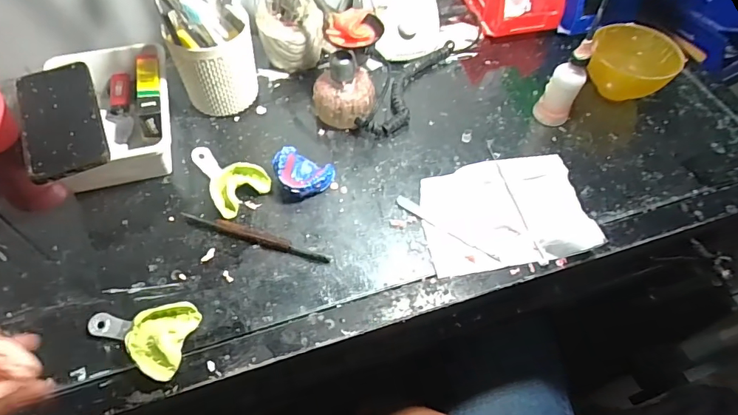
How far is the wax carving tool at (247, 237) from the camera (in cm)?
50.3
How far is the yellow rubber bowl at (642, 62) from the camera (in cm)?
62.3
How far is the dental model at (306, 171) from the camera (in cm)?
53.6
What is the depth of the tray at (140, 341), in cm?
43.8
